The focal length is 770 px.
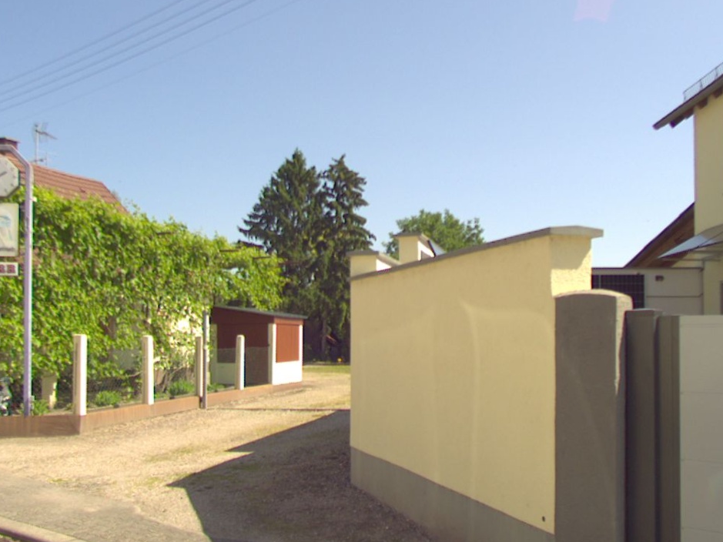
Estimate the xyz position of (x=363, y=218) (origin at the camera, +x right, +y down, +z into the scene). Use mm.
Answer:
(91, -4162, 63417)

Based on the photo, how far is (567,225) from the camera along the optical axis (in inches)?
173

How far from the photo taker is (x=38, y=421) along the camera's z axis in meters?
11.2

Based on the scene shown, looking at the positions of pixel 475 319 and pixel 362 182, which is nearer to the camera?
pixel 475 319

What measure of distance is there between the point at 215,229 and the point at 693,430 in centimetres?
1790

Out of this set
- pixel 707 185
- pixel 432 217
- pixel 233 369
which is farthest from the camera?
pixel 432 217

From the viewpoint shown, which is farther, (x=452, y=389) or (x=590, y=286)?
(x=452, y=389)

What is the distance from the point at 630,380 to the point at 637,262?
18.3 metres

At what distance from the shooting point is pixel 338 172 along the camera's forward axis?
6378cm

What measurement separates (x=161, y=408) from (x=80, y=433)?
2.52m

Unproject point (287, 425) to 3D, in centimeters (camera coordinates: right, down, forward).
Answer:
(-125, 252, 1267)

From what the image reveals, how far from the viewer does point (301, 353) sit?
869 inches

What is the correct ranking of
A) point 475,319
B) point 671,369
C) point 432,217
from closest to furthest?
point 671,369 → point 475,319 → point 432,217

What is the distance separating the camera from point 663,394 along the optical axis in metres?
4.11

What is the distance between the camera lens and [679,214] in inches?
712

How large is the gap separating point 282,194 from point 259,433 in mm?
50876

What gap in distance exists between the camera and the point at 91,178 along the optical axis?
28.0 meters

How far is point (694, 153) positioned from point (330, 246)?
46845mm

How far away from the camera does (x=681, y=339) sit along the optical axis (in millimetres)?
4101

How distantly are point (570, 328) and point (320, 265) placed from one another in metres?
57.1

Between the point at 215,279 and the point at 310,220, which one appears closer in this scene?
the point at 215,279

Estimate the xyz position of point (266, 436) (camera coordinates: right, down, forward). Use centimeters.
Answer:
(-145, 244, 1146)

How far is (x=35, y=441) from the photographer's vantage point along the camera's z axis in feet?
35.5
